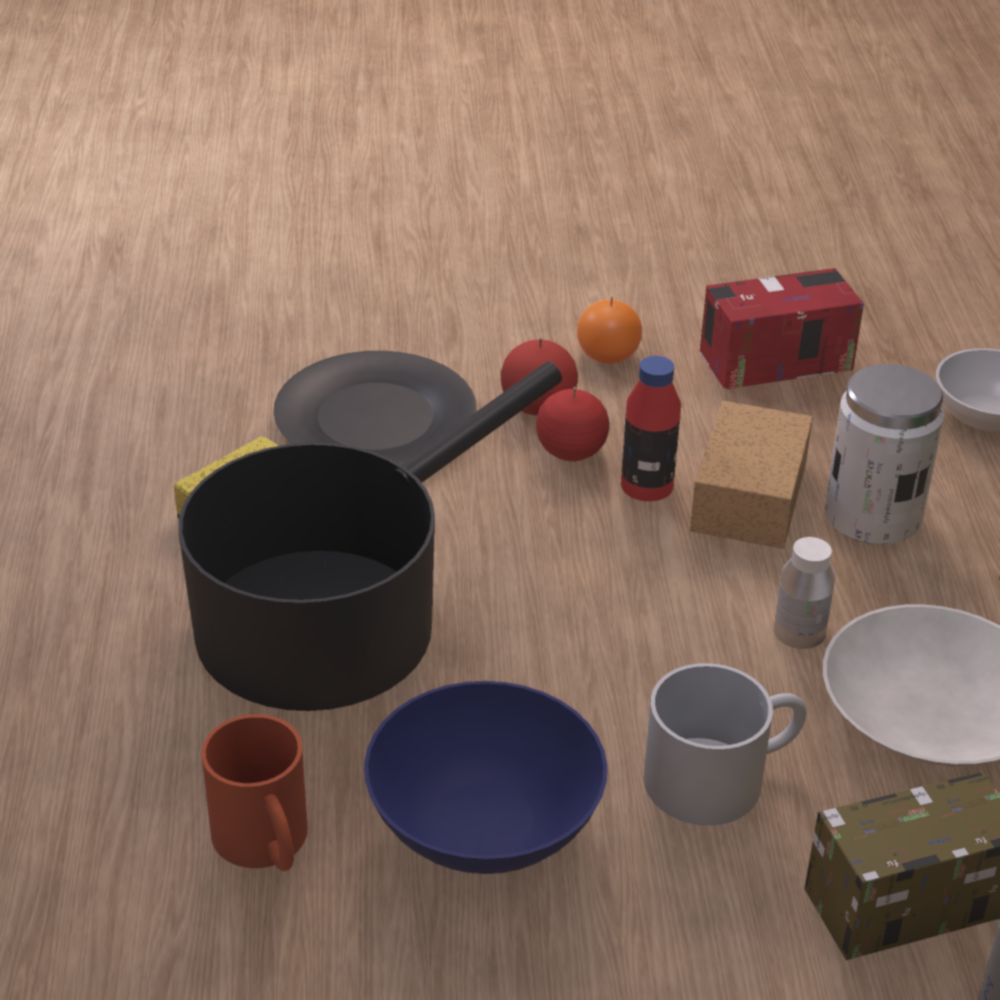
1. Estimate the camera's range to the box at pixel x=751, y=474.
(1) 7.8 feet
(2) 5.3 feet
2
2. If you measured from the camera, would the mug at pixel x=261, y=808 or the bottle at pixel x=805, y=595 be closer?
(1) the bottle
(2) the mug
2
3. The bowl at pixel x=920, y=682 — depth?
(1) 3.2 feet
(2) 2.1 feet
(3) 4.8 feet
3
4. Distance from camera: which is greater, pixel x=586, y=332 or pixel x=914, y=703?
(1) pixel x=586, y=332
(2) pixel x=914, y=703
1
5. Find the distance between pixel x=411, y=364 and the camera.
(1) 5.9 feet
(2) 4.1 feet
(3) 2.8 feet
1
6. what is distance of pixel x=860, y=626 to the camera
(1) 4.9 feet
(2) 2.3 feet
1
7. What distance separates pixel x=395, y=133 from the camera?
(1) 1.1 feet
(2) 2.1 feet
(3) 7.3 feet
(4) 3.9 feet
3
